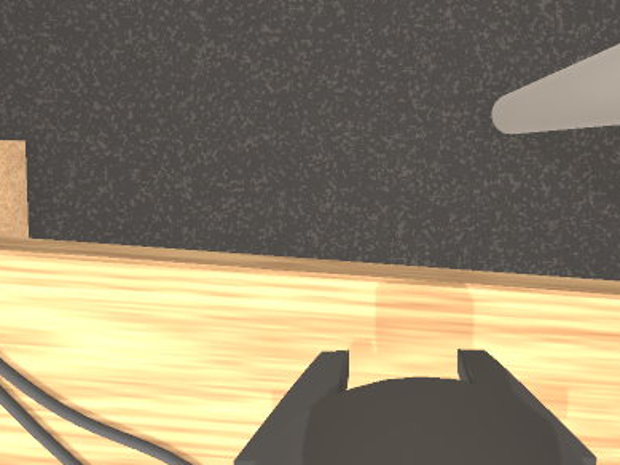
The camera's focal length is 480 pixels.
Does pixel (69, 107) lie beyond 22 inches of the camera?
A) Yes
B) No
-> A
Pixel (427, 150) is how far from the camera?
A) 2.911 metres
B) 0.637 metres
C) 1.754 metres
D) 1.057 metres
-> D
